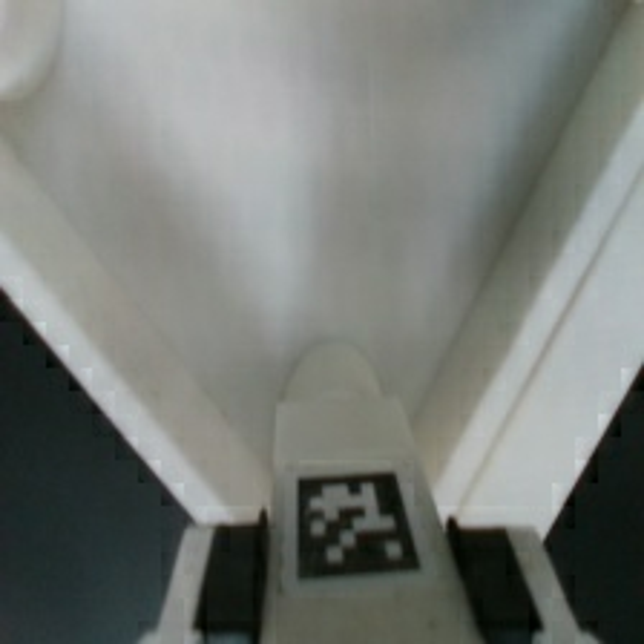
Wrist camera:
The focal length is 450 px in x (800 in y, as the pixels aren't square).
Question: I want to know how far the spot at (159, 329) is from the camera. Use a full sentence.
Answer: The spot at (159, 329) sits 137 mm from the camera.

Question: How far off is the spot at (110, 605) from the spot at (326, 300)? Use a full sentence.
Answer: The straight-line distance between the spot at (326, 300) and the spot at (110, 605) is 93 mm.

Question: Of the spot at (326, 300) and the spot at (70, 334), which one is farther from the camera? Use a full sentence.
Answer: In this photo, of the spot at (70, 334) and the spot at (326, 300), the more distant one is the spot at (326, 300).

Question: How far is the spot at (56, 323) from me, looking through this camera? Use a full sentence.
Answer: The spot at (56, 323) lies at roughly 110 mm from the camera.

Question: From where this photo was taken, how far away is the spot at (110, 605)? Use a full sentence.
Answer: From where the picture was taken, the spot at (110, 605) is about 152 mm away.

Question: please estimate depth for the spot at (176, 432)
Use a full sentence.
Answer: The camera sees the spot at (176, 432) at a depth of 120 mm.

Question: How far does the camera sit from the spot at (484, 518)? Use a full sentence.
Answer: The spot at (484, 518) sits 121 mm from the camera.

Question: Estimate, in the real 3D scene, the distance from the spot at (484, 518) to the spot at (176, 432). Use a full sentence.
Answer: In the real scene, the spot at (484, 518) and the spot at (176, 432) are separated by 83 mm, point to point.

